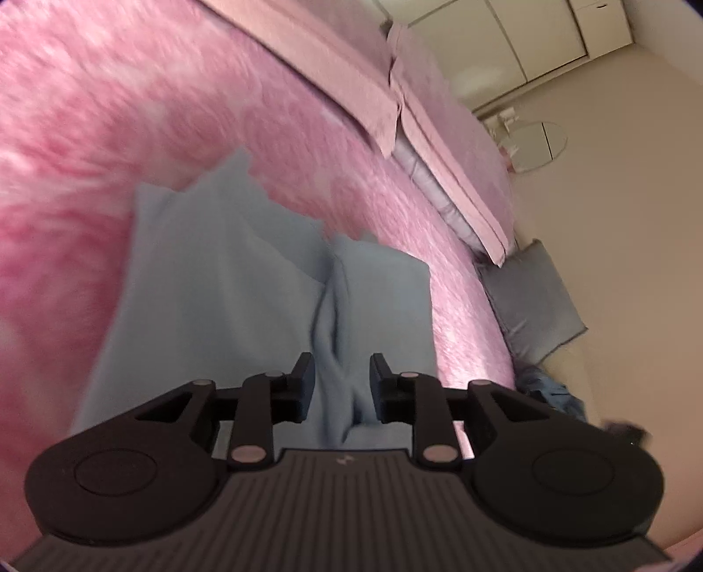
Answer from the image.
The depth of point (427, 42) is 163.5 centimeters.
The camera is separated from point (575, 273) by 123.4 centimeters.
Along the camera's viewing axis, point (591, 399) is 96.4 centimeters out.
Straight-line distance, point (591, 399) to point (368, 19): 143.7 centimeters.
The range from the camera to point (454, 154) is 73.7 centimeters.
